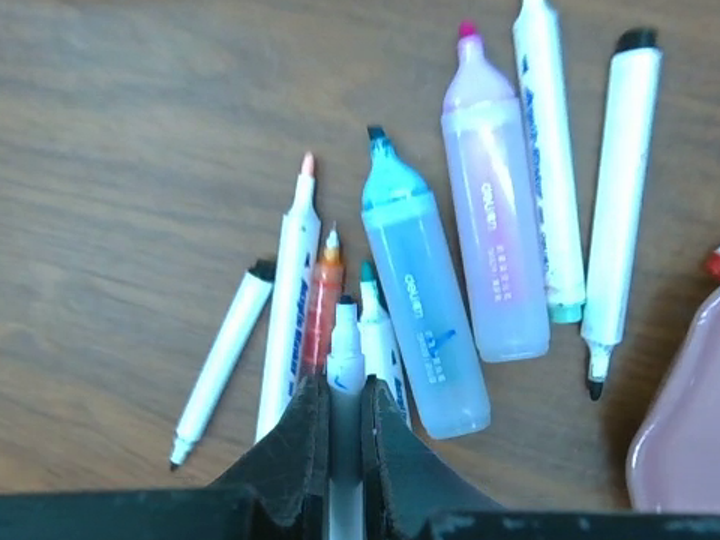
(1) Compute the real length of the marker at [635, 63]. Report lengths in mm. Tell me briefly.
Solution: My estimate is 111 millimeters.
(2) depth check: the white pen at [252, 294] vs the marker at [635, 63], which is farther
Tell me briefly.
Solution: The more distant is the white pen.
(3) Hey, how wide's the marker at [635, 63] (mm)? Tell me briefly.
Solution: I'd say 12 millimeters.
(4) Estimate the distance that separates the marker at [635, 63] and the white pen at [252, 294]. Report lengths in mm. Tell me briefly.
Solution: Looks like 136 millimeters.
